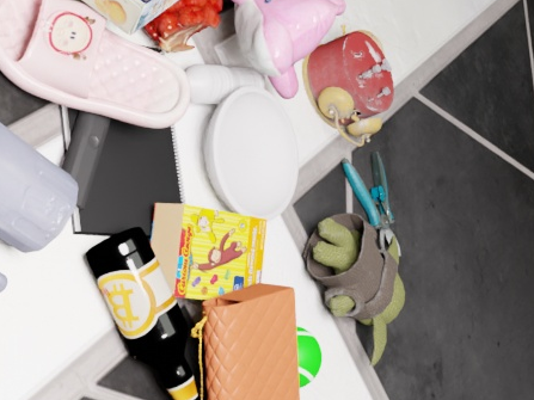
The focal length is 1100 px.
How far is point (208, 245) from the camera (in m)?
1.085
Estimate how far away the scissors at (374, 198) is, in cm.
141.3
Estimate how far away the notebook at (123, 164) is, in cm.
110.4
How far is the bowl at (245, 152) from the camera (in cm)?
121.3
